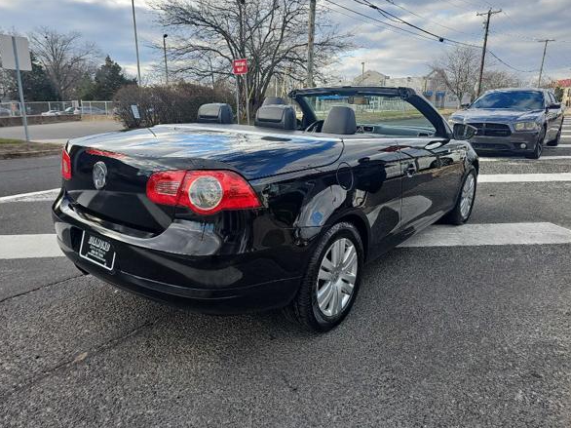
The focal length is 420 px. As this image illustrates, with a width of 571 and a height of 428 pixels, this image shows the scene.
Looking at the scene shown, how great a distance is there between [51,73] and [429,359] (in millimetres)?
72100

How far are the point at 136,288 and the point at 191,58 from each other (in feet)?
74.9

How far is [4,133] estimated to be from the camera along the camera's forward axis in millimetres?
22422

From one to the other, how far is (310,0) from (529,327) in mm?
17610

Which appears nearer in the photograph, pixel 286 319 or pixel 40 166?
pixel 286 319

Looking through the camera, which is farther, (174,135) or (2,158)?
(2,158)

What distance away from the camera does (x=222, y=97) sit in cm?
2143

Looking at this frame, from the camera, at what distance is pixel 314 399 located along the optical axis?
6.84 feet

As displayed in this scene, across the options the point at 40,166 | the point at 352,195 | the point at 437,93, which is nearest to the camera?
the point at 352,195

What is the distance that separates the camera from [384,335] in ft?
8.70

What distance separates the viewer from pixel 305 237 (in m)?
2.32

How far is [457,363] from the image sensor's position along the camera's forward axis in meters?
2.38

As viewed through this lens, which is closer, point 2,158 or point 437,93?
point 2,158

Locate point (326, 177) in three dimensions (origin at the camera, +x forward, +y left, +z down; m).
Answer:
(2.46, -0.24, -0.21)

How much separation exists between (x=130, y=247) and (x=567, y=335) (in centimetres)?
269

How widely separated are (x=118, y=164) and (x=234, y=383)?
132cm

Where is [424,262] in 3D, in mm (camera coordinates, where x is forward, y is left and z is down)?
(3857, -1257, 441)

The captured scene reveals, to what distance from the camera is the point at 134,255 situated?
2.15m

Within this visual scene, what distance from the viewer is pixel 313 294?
2476 millimetres

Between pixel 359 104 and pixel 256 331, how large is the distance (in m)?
2.21

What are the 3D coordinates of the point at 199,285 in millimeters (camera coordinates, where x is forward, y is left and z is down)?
(2028, 416, 342)

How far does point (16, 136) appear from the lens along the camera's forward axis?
19.2 meters

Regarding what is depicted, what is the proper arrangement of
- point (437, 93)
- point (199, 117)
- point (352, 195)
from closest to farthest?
point (352, 195), point (199, 117), point (437, 93)
